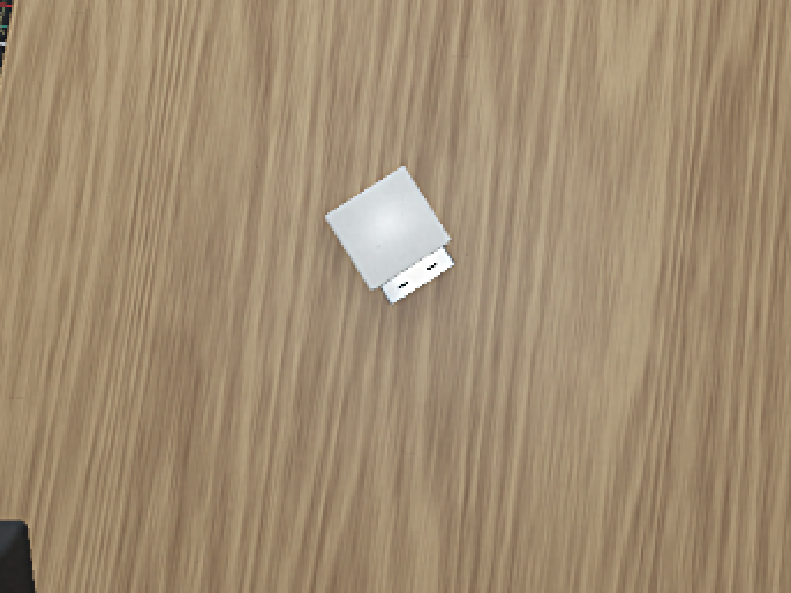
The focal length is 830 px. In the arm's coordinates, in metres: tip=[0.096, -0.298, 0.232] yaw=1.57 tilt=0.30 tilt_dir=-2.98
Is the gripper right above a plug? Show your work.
Plug: pixel (393, 236)
Going straight down, the gripper lands at: (448, 384)
Gap right in the image ~ -0.021 m
Gap up in the image ~ 0.058 m
Image right, in the arm's axes = (cos(yaw), sin(yaw)) = (cos(1.57), sin(1.57)) = (0.001, 1.000)
Image up, in the arm's axes = (-sin(yaw), cos(yaw)) = (-1.000, 0.001)
Move = gap right * image right + gap up * image up = -0.021 * (0.001, 1.000) + 0.058 * (-1.000, 0.001) = (-0.058, -0.021) m
Target = tip + move = (0.096, -0.298) + (-0.058, -0.021) = (0.038, -0.319) m
Distance to move = sqrt((-0.058)**2 + (-0.021)**2) = 0.062 m
Lined up (within 0.02 m)? 0.062 >= 0.02, so no
